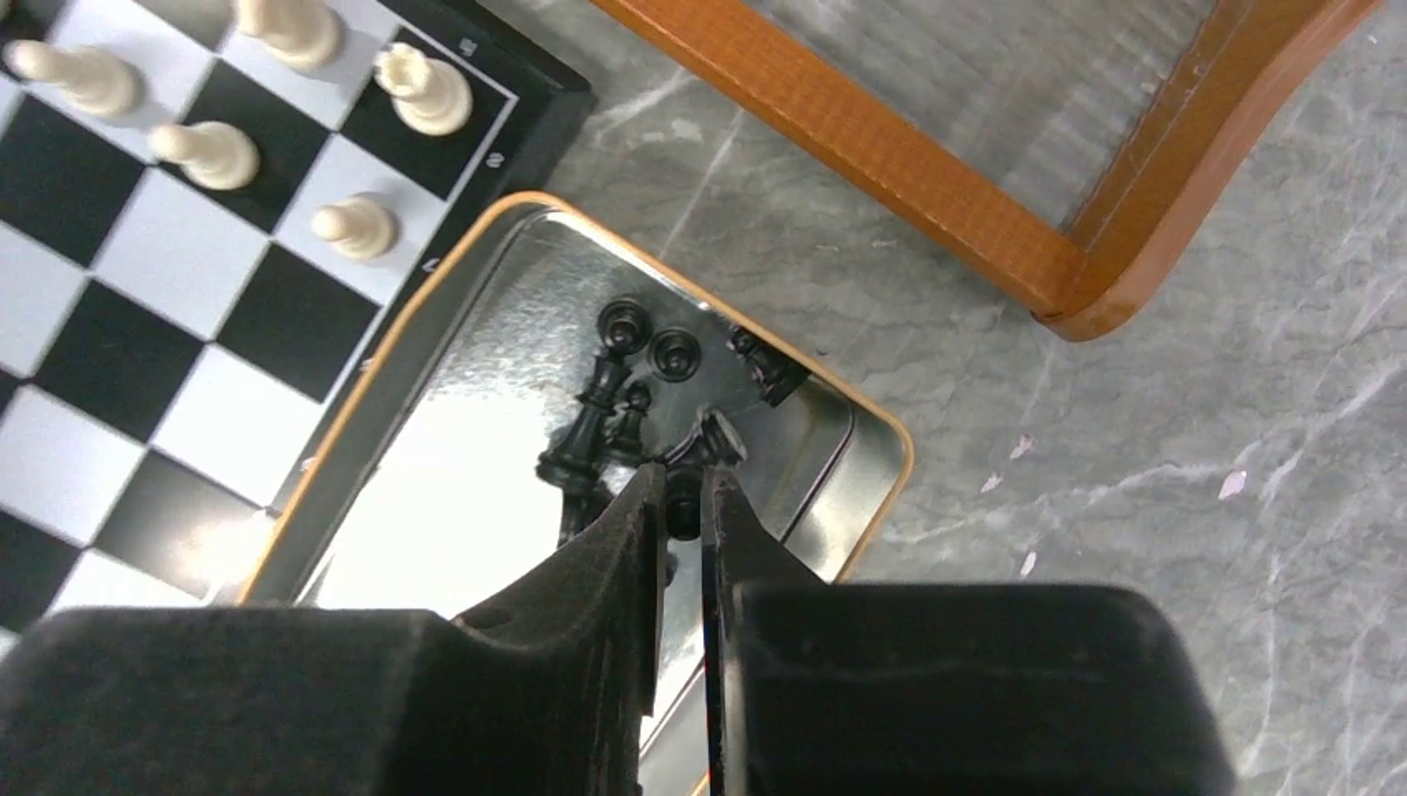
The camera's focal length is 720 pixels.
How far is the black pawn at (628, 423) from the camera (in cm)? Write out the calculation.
Real size ≈ 2.3 cm
Endpoints: (623, 464), (633, 383)
Size in pixels = √((633 − 623)² + (464 − 383)²) = 82 px
Distance = focal length × real size / size in pixels = 720 × 2.3 / 82 = 20.2 cm
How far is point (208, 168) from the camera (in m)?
0.170
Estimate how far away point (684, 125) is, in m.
0.204
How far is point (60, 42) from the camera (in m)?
0.169
